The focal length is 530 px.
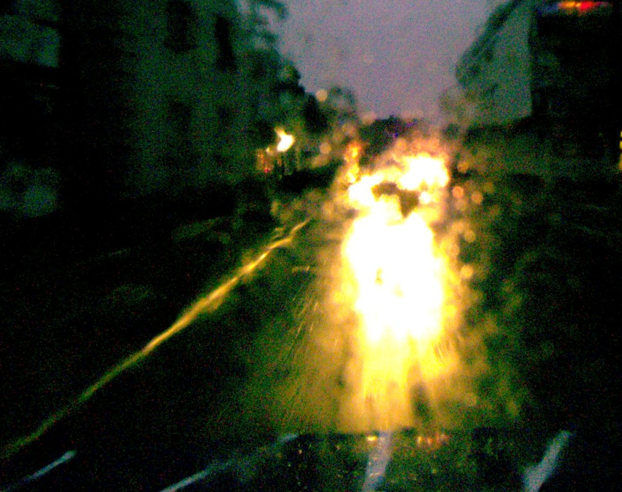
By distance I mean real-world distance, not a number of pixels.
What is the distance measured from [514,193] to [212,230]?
1690 centimetres

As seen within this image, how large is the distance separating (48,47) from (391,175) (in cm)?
1114

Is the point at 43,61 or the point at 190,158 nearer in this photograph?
the point at 43,61

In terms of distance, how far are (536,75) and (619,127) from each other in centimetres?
449

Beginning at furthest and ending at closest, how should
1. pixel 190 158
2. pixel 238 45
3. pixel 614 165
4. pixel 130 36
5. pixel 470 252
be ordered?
pixel 614 165, pixel 238 45, pixel 190 158, pixel 130 36, pixel 470 252

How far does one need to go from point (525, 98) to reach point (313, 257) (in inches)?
749

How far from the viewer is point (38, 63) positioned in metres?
8.71

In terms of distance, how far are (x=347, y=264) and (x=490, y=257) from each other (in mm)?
2429

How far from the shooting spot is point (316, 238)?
40.1ft

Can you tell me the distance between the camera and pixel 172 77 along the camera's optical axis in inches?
482

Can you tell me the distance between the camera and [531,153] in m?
26.3

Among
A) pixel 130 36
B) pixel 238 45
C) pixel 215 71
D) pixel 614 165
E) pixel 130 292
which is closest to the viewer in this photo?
pixel 130 292

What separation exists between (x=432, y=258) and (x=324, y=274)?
2065 mm

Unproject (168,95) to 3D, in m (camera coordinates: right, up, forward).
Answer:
(-3.14, 3.36, 12.04)

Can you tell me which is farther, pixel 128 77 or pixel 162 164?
pixel 162 164

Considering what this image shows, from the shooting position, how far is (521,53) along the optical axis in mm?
24329

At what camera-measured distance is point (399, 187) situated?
18.3 metres

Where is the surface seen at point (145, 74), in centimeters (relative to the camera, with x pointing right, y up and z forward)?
(-338, 356, 1123)

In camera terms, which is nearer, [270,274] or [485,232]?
[270,274]

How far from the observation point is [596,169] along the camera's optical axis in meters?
22.9

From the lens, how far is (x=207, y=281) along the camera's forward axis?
8.11 m

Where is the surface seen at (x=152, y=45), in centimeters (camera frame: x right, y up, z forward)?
(-330, 423, 1130)

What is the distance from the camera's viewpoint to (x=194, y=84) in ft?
43.4
